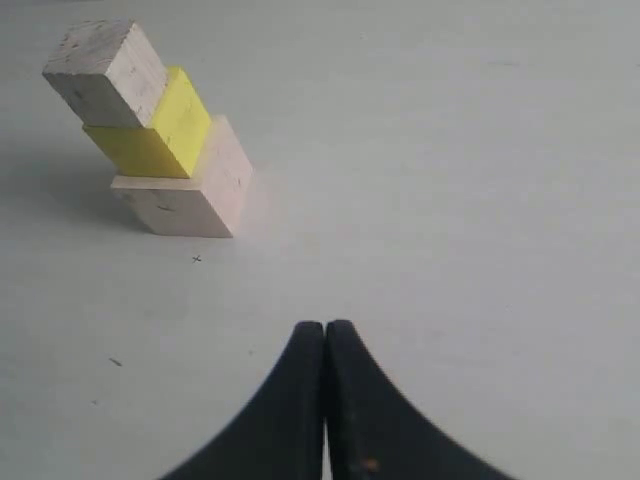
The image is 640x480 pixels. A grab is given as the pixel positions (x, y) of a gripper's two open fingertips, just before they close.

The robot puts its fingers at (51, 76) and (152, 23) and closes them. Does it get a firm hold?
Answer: No

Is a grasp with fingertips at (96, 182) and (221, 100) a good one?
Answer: No

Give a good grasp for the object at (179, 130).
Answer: [[55, 114], [167, 43]]

